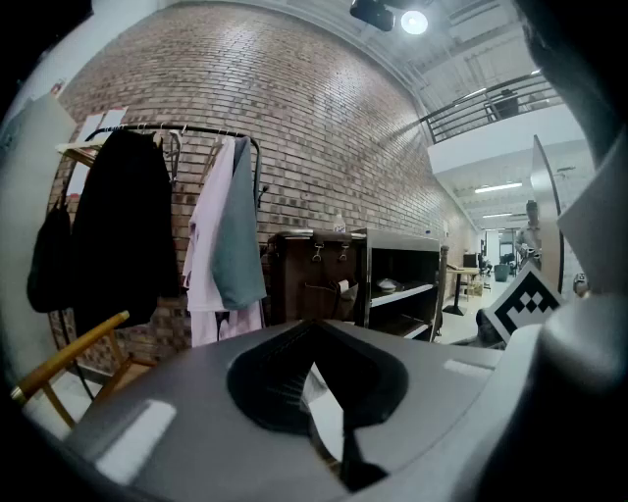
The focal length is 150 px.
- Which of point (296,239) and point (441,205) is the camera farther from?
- point (441,205)
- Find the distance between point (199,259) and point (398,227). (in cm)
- 168.5 centimeters
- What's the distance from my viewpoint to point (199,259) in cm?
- 29.5 centimeters
